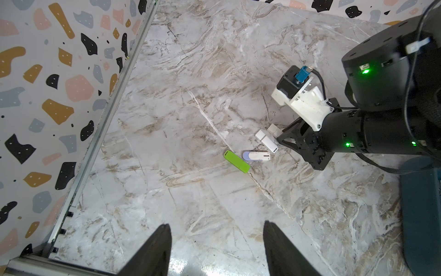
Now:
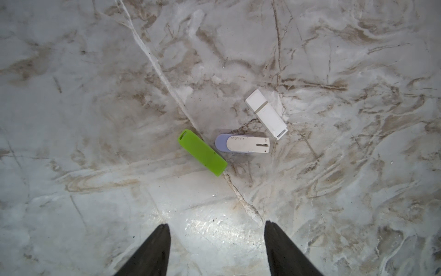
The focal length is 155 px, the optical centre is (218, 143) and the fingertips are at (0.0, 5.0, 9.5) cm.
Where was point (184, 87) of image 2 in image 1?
[224, 131]
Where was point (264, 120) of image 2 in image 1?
[265, 144]
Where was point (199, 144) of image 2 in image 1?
[234, 156]
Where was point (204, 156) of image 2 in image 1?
[238, 163]
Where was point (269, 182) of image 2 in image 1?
[273, 176]
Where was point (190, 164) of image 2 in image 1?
[230, 168]
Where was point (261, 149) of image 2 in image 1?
[266, 158]
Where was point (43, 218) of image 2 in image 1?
[153, 202]
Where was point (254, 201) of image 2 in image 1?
[266, 187]
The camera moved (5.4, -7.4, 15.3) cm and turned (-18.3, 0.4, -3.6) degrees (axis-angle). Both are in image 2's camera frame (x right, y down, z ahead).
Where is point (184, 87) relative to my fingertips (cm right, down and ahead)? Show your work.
Match in image 1: (224, 131)
Lens distortion: small
Corrected for the turn = (224, 131) rotated by (18.3, -0.4, 3.6) degrees = (226, 79)
Parallax in x = 226 − 184 = 42 px
Pixels from centre = 226 − 218 = 8 px
Depth = (focal length × move right − pixels from centre × move ahead) / parallax = (155 × 5.4 − 8 × 15.3) / 42 = (837 − 122.4) / 42 = 714.6 / 42 = 17.0 cm
Right of the camera ≈ -3.7 cm
Down from the camera ≈ -5.7 cm
Offset = (right, down, depth) − fingertips = (-3.7, -5.7, 17.0) − (0.0, 5.0, 9.5) = (-3.7, -10.7, 7.5) cm
Between the fingers? no
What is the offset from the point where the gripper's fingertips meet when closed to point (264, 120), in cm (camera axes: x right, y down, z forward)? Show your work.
Match in image 1: (265, 144)
Lens distortion: small, but non-square pixels can throw off triangulation
Depth by eye ≈ 16.5 cm
Right of the camera ≈ 4.9 cm
Down from the camera ≈ -2.2 cm
Offset = (right, down, depth) − fingertips = (4.9, -2.2, 16.5) − (0.0, 5.0, 9.5) = (4.9, -7.2, 7.0) cm
Between the fingers? no
